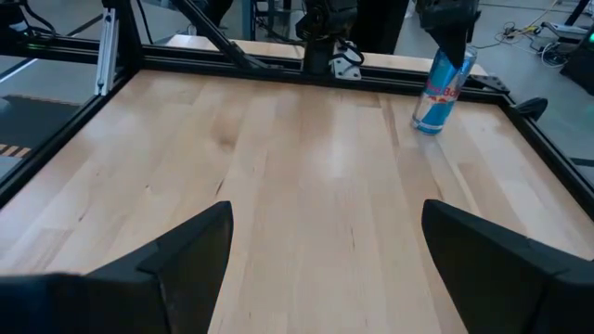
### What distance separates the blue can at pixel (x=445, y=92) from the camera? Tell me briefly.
It's roughly 444 millimeters from the lens.

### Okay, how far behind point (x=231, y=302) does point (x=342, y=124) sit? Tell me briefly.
Around 220 millimeters deeper.

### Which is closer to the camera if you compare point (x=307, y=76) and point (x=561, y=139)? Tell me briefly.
Point (x=307, y=76) is nearer the lens.

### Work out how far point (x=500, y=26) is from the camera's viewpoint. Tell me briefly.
I'd say 3576 millimeters.

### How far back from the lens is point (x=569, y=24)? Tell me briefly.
Point (x=569, y=24) sits about 3291 millimeters away.

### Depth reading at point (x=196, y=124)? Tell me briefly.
Somewhere near 470 millimeters.

